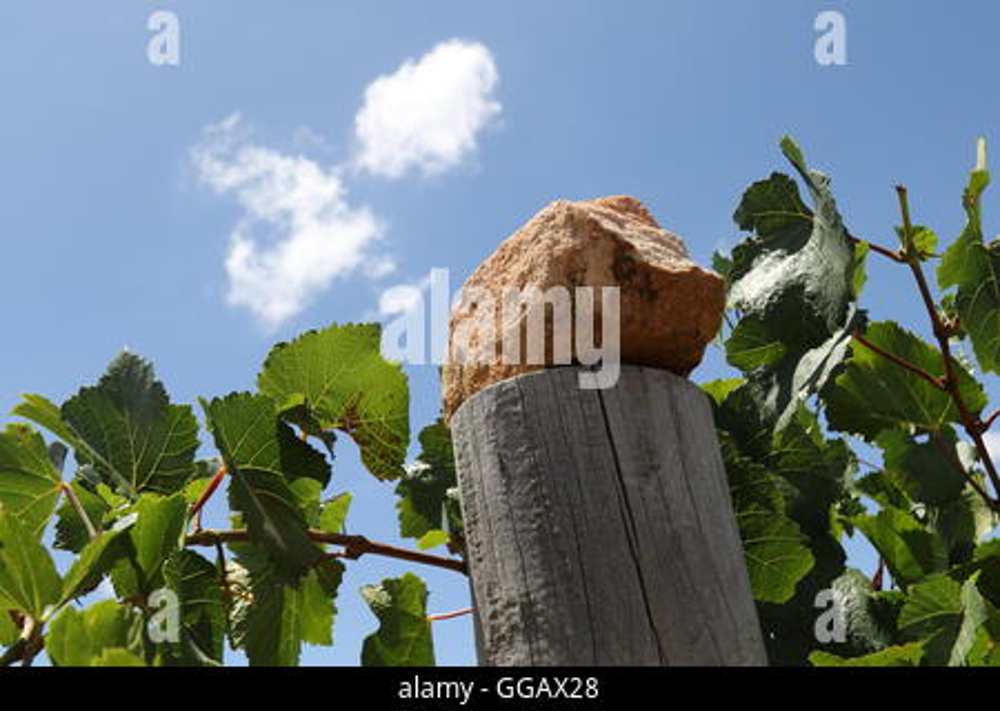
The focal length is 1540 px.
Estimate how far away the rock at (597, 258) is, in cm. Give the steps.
Opposite edges: (448, 338), (726, 290)
Physical size ≈ 13.9 cm
Size in the image = √((726 - 448)² + (338 - 290)²) = 282 px
Depth = focal length × physical size / size in the image = 1540 × 13.9 / 282 = 75.9 cm
